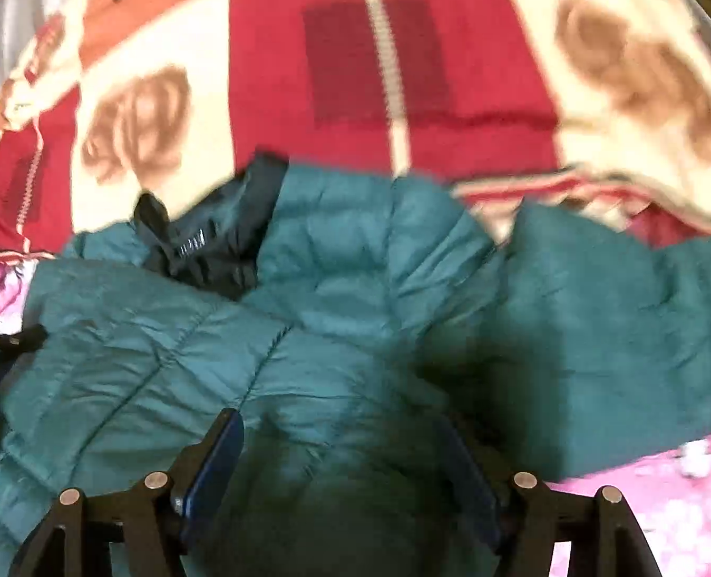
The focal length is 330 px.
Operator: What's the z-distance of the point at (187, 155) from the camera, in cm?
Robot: Somewhere near 26.5 centimeters.
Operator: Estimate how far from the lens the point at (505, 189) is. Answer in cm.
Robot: Maybe 23.3 centimeters.
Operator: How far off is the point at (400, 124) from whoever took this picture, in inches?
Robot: Approximately 9.3 inches.
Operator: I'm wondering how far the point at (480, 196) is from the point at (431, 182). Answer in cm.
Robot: It comes to 4.5 centimeters.
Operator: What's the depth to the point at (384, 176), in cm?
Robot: Approximately 23.6 centimeters.
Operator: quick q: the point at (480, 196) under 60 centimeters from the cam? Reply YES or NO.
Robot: YES
